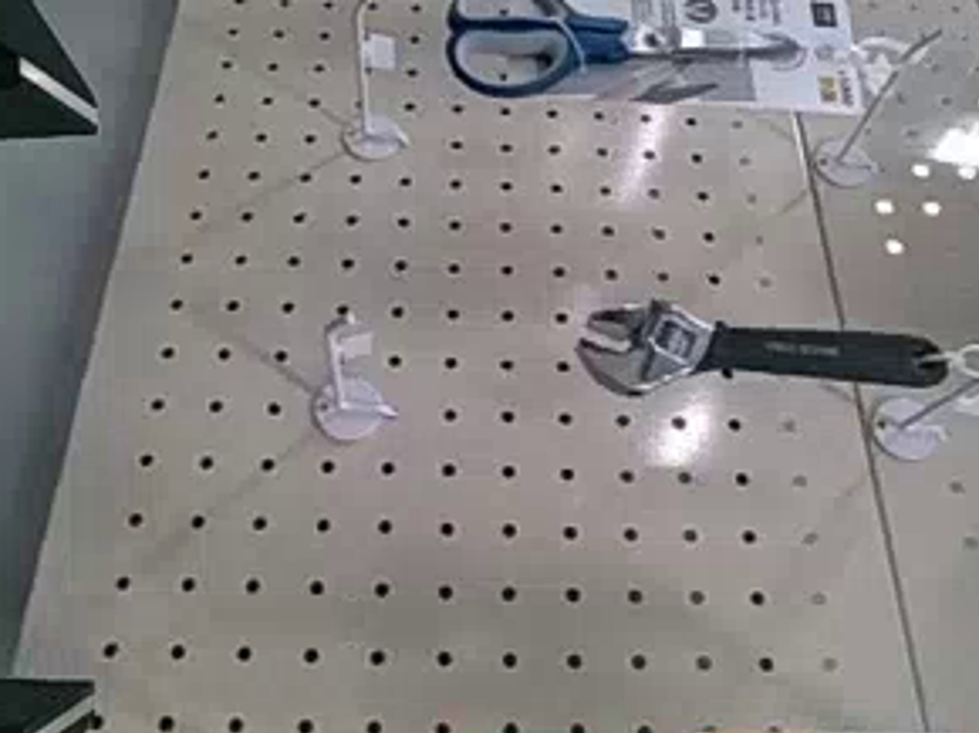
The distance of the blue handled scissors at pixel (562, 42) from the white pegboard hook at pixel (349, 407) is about 202 millimetres.
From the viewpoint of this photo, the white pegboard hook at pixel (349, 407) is 355 millimetres away.
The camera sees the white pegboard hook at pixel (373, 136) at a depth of 428 millimetres.
